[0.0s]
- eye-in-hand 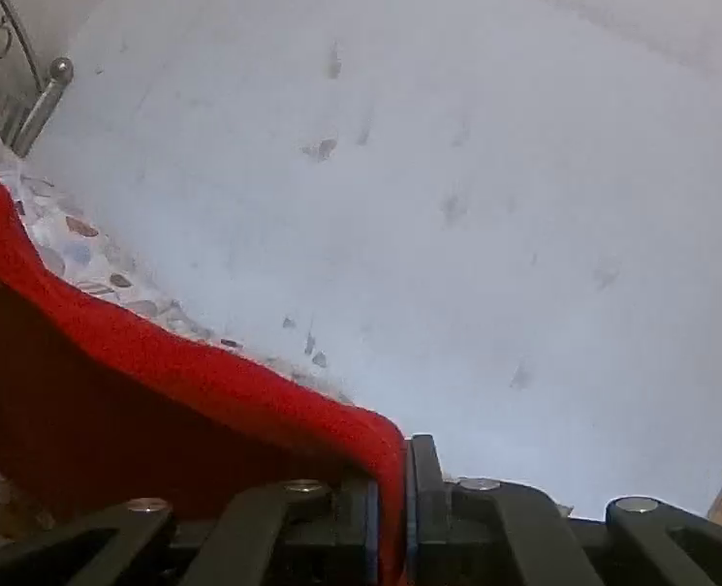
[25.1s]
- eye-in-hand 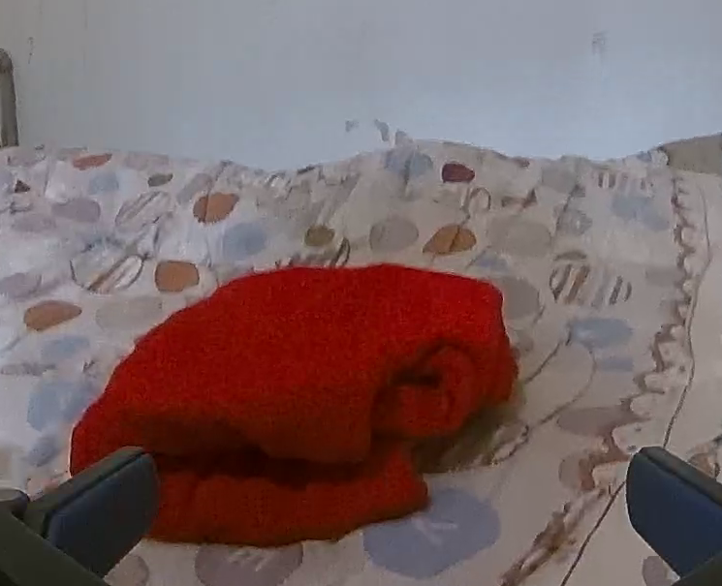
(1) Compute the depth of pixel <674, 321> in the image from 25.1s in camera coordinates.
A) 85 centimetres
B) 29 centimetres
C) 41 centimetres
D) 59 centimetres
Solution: D
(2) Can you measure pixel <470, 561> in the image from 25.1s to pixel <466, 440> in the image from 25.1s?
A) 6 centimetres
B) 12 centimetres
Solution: B
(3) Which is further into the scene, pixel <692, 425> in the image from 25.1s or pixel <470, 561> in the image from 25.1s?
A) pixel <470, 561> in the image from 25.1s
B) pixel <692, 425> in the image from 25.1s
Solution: B
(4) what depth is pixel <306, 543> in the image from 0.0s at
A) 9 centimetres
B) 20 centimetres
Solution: A
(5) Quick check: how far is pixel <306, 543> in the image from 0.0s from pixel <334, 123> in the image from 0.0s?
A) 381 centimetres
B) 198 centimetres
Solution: B
